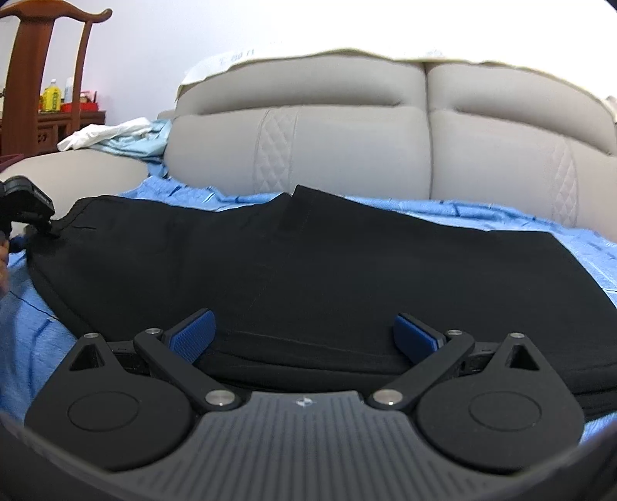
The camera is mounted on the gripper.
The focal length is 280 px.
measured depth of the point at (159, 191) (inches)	25
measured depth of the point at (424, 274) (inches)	7
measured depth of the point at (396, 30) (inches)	25
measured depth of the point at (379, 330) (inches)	6
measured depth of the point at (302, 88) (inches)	25
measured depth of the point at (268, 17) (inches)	33
